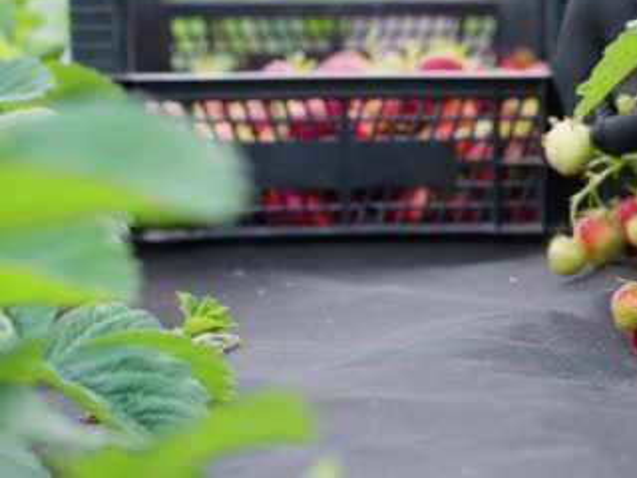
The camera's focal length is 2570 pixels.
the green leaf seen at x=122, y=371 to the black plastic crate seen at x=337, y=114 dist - 66 centimetres
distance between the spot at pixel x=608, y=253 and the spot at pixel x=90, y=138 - 77 centimetres
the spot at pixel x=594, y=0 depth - 172 centimetres
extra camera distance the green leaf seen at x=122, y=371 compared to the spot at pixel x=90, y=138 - 33 centimetres
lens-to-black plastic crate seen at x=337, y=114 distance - 184 centimetres
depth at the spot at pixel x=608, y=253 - 161 centimetres
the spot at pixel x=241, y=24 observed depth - 227 centimetres
